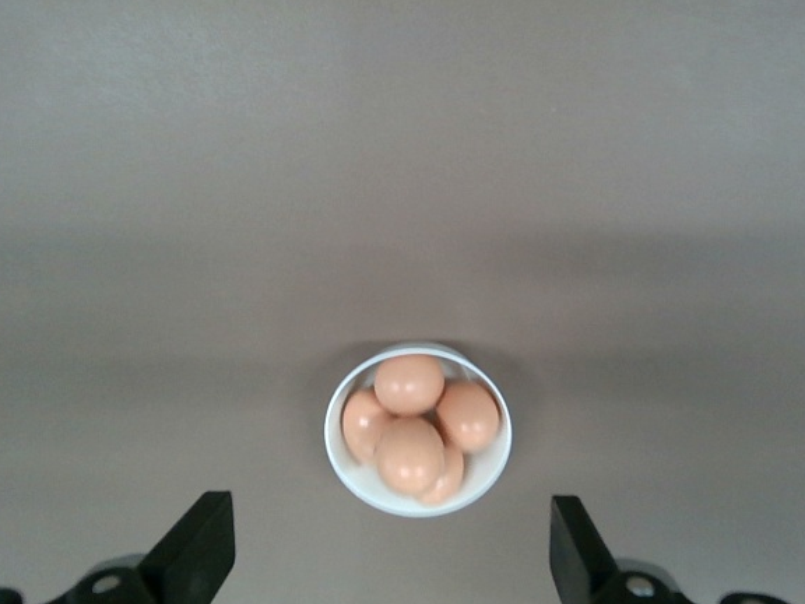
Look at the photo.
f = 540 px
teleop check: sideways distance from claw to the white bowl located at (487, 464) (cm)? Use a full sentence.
Lining my fingers up with the white bowl located at (487, 464) takes a sideways move of 4.9cm to the right.
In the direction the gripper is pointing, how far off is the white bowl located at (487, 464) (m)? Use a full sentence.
The along-axis distance from the fingertips to the white bowl located at (487, 464) works out to 0.187m.
